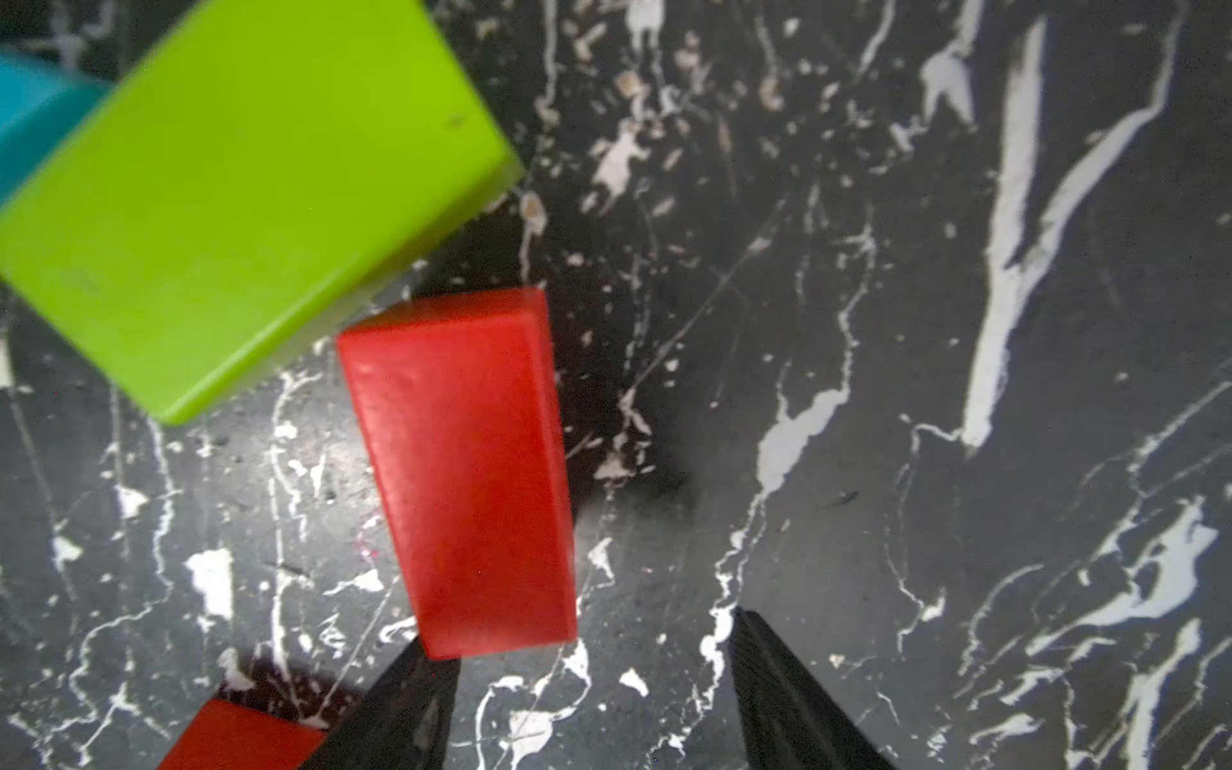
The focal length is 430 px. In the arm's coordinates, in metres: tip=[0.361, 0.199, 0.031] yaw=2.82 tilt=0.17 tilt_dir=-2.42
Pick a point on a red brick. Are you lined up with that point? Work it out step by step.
Red brick: at (467, 467)
Where the gripper would land: (597, 579)
Gap right in the image ≈ -0.022 m
Gap up in the image ≈ 0.047 m
Image right, in the arm's axes = (cos(yaw), sin(yaw)) = (cos(2.82), sin(2.82)) = (-0.949, 0.316)
Image up, in the arm's axes = (-sin(yaw), cos(yaw)) = (-0.316, -0.949)
Move = gap right × image right + gap up × image up = -0.022 × (-0.949, 0.316) + 0.047 × (-0.316, -0.949) = (0.006, -0.052) m
Goal = tip + move = (0.361, 0.199) + (0.006, -0.052) = (0.367, 0.147) m
Distance to move = √(0.006² + (-0.052)²) = 0.052 m
Lined up (within 0.02 m)? 0.052 ≥ 0.02, so no
